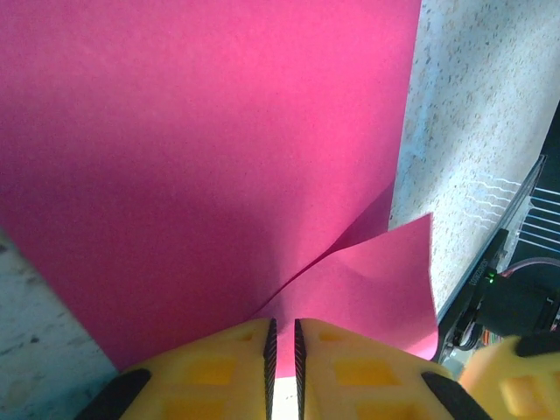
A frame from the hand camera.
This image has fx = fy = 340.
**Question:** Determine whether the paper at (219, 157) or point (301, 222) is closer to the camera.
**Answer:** the paper at (219, 157)

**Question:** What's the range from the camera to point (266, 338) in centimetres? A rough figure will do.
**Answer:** about 8 cm

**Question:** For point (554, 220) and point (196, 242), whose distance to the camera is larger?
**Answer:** point (554, 220)

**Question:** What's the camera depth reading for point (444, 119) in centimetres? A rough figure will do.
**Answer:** about 15 cm

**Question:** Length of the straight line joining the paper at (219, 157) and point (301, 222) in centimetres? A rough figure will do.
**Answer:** about 3 cm

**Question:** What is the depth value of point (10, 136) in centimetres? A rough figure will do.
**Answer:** about 4 cm

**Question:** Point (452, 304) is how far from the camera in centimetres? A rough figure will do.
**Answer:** about 34 cm

